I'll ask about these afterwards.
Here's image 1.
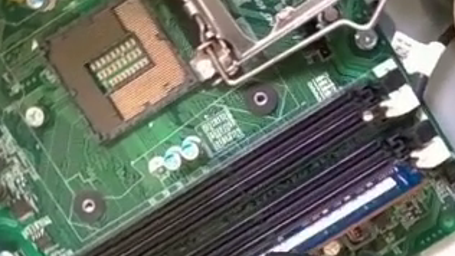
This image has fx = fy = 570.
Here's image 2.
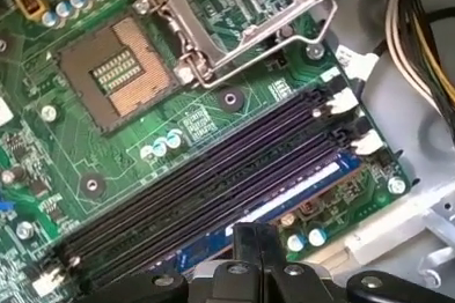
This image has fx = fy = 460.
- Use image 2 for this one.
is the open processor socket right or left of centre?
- Left.
